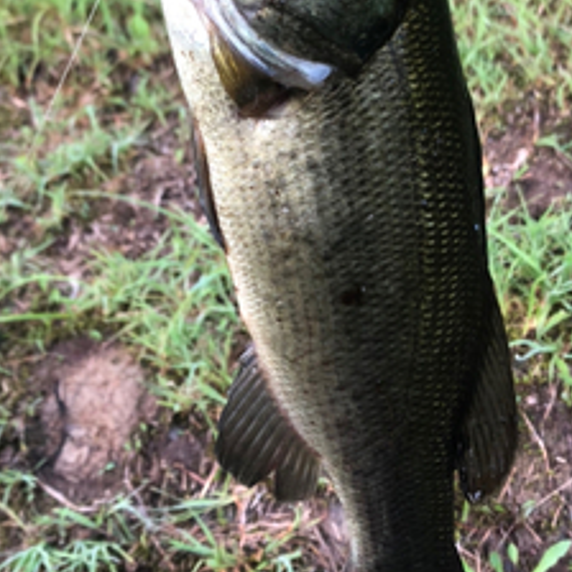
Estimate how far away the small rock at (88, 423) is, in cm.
47.4
